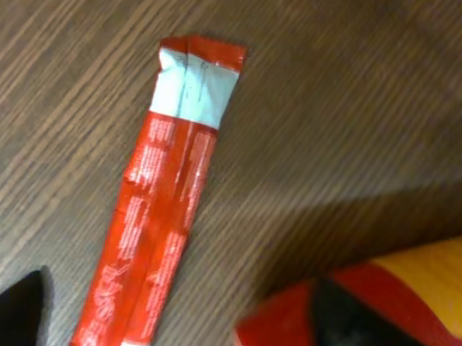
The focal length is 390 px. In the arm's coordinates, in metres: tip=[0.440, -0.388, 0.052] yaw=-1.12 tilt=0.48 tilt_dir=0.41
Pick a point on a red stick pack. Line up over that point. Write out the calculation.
Red stick pack: pixel (201, 61)
Where the gripper would land: (175, 245)
Offset right in the picture ~ 0.010 m
Offset up in the picture ~ 0.072 m
Picture right, in the arm's axes = (cos(yaw), sin(yaw)) = (cos(-1.12), sin(-1.12)) = (0.436, -0.900)
Picture up, in the arm's axes = (-sin(yaw), cos(yaw)) = (0.900, 0.436)
Move = offset right * picture right + offset up * picture up = 0.010 * (0.436, -0.900) + 0.072 * (0.900, 0.436) = (0.069, 0.022) m
Target = tip + move = (0.440, -0.388) + (0.069, 0.022) = (0.509, -0.366) m
Length of the move = sqrt(0.069**2 + 0.022**2) = 0.072 m
Lined up already (within 0.02 m)? 0.072 >= 0.02, so no
